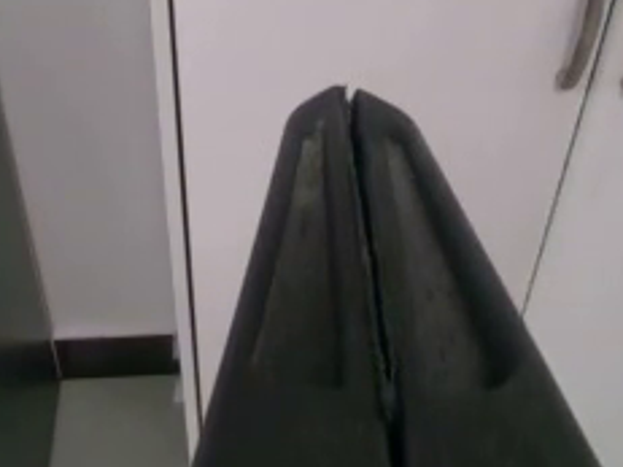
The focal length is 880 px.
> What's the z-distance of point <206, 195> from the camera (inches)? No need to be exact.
about 19 inches
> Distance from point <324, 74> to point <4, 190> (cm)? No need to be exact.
about 37 centimeters
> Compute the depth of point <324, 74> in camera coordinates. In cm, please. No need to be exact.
about 44 centimeters
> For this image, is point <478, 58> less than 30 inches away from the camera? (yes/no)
yes
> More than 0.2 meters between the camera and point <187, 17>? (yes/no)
yes
